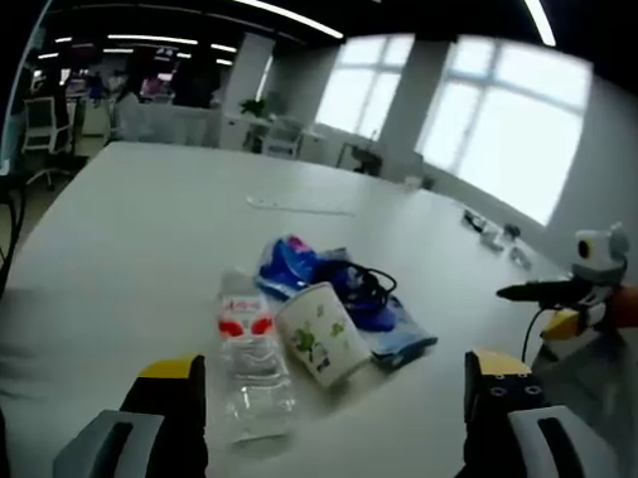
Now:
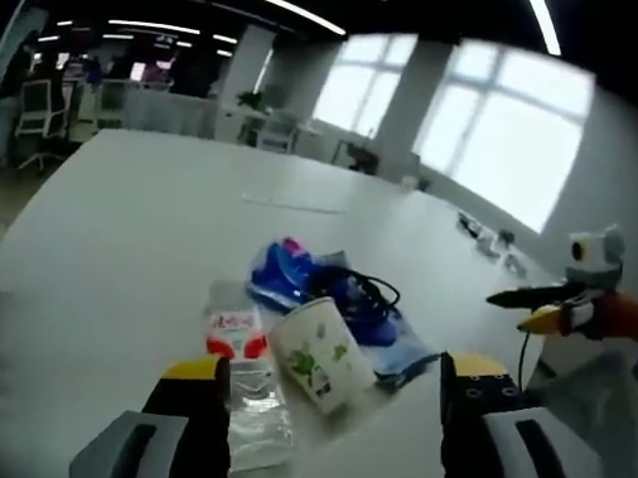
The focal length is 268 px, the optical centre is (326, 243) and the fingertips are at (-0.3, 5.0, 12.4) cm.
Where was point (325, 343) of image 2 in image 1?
[324, 321]
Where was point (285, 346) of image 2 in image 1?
[289, 326]
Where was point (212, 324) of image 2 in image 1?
[223, 307]
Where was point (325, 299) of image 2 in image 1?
[324, 284]
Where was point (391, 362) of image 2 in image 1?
[389, 345]
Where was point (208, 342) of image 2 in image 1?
[220, 322]
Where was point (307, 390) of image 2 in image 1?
[308, 366]
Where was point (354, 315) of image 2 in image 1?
[354, 302]
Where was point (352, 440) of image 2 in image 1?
[352, 414]
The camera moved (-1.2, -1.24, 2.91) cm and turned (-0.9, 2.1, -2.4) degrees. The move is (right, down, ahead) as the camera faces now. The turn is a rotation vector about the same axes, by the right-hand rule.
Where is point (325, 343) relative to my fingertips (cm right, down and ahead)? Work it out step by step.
Match in image 1: (324, 321)
Lens distortion: too large to triangulate
Depth ≈ 19.4 cm
Right of the camera ≈ -0.1 cm
Down from the camera ≈ 7.6 cm
From the fingertips = (right, down, depth) - fingertips = (-0.1, 7.6, 19.4) - (-0.3, 5.0, 12.4) = (0.2, 2.6, 7.0) cm
Would closing now pinch that exact spot? no
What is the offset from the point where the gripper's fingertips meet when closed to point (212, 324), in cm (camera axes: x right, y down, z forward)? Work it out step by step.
Match in image 1: (223, 307)
Lens distortion: too large to triangulate
Depth ≈ 17.9 cm
Right of the camera ≈ -8.5 cm
Down from the camera ≈ 6.0 cm
From the fingertips = (right, down, depth) - fingertips = (-8.5, 6.0, 17.9) - (-0.3, 5.0, 12.4) = (-8.2, 1.0, 5.5) cm
Would closing now pinch that exact spot? no
